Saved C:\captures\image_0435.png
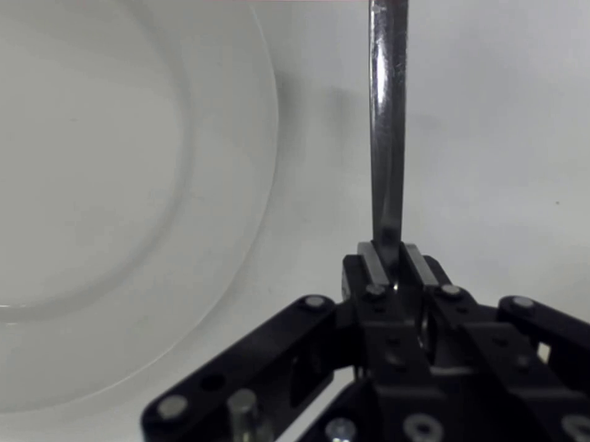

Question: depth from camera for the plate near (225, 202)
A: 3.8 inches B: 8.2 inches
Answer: B

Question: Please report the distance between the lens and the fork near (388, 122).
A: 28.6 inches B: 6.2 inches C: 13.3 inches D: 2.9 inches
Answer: B

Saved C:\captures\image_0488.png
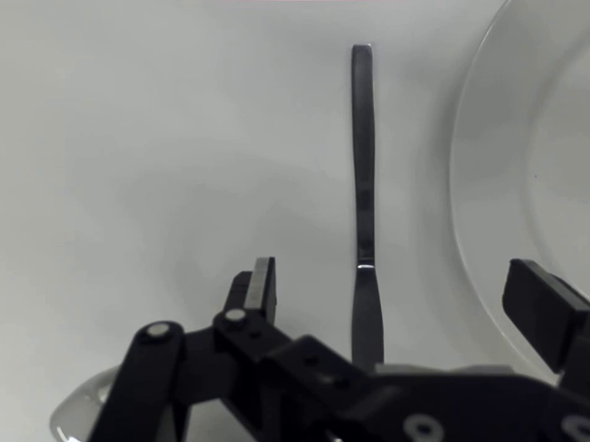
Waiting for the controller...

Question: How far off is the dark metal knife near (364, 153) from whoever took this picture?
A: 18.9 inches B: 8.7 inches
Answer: B

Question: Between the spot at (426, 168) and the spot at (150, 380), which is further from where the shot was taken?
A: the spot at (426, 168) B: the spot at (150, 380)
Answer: A

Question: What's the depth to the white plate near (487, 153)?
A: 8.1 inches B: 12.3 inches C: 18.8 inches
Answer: A

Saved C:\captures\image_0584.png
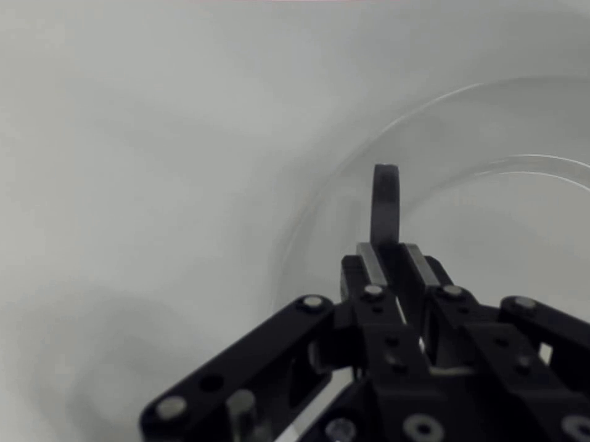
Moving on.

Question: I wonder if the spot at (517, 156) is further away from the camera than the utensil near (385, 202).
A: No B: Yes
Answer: B

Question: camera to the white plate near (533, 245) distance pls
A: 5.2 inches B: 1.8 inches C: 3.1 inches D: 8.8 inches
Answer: D

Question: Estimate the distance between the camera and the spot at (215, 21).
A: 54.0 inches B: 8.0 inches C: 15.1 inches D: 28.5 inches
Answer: B

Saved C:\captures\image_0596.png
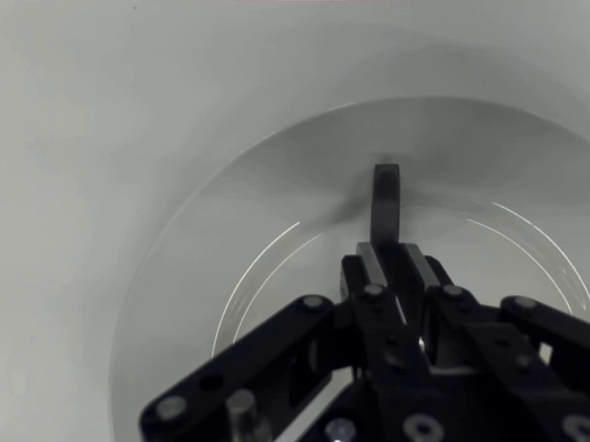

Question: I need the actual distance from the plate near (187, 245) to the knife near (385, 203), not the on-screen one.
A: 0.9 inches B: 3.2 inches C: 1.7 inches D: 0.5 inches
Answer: B

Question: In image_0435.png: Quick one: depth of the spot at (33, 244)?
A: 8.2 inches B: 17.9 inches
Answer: A

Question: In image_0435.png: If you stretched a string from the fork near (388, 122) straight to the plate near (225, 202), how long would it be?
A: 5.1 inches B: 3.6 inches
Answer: B

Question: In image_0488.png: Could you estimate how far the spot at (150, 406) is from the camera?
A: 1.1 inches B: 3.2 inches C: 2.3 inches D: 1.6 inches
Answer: B

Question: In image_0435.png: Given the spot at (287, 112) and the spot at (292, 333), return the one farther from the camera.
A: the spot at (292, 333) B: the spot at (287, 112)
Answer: B

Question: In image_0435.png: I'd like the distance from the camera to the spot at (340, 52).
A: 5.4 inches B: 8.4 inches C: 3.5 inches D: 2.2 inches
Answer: B

